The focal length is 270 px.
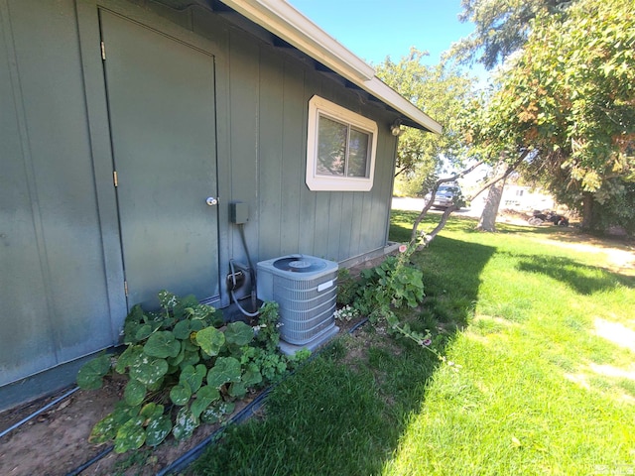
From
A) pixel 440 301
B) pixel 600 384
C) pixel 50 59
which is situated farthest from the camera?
pixel 440 301

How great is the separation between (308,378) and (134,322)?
1170 millimetres

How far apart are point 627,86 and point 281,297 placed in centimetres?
427

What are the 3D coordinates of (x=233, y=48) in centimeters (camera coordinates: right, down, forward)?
(-69, -156, 218)

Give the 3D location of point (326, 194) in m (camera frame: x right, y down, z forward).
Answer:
(0.12, -0.57, 3.48)

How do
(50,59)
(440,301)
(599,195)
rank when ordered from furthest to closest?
1. (599,195)
2. (440,301)
3. (50,59)

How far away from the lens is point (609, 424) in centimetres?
157

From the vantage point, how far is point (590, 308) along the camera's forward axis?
3.21m

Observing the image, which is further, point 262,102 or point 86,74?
point 262,102

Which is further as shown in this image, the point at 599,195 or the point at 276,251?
the point at 599,195

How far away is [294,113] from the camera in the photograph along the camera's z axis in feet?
9.25

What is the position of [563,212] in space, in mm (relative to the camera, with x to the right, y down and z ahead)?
(11430, -1178, 12352)

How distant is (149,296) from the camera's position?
1872 millimetres

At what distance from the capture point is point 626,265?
5762 millimetres

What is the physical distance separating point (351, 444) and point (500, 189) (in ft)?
34.3

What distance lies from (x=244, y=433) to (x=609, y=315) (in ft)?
13.6

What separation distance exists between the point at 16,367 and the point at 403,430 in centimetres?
211

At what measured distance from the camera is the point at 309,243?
332 cm

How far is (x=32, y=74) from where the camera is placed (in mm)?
1334

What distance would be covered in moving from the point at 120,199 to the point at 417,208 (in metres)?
15.9

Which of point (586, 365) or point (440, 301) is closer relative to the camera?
point (586, 365)

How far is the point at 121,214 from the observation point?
5.54ft

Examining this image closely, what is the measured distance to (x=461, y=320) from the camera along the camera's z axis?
2.73m
